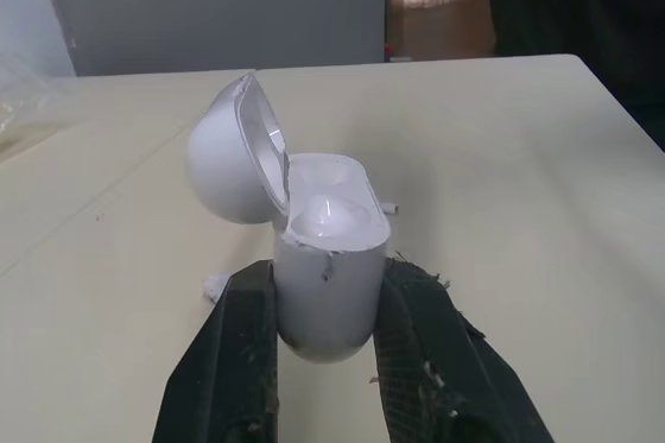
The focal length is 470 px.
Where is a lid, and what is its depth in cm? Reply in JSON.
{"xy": [235, 146], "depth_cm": 8.0}
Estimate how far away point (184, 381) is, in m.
0.066
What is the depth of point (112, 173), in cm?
38.0
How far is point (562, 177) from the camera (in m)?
0.295
